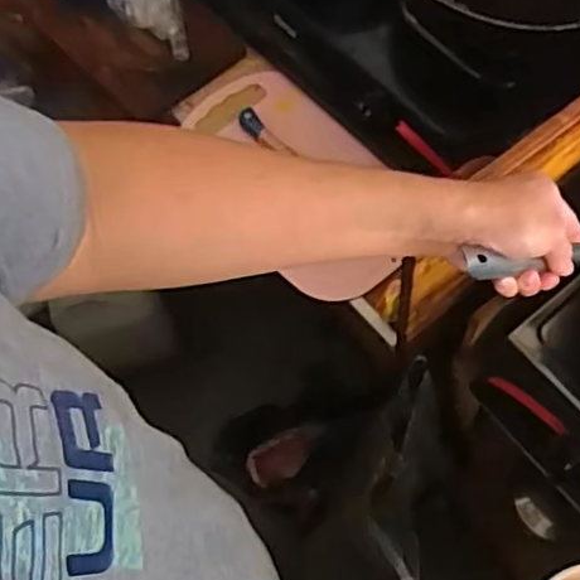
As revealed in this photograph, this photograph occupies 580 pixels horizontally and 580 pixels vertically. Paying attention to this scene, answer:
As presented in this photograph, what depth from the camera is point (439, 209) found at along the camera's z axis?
49.1 cm

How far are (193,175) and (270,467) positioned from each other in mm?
776

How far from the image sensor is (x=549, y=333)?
763mm

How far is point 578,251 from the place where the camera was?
59.4 cm

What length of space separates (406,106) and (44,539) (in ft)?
2.356

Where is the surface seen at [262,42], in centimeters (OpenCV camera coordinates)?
(-3.0, -32.0, 101.0)

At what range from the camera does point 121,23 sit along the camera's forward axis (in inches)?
42.49

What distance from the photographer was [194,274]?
0.493m

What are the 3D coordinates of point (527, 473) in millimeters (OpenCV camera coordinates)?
(436, 338, 1330)

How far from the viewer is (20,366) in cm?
31.0

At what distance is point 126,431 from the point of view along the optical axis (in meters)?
0.345

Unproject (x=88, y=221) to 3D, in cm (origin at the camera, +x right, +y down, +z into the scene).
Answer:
(-11.1, -3.8, 45.4)

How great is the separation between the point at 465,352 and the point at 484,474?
613mm

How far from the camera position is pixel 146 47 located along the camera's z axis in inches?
42.50

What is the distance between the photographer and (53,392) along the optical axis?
0.315 metres

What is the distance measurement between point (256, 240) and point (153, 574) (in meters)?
0.217
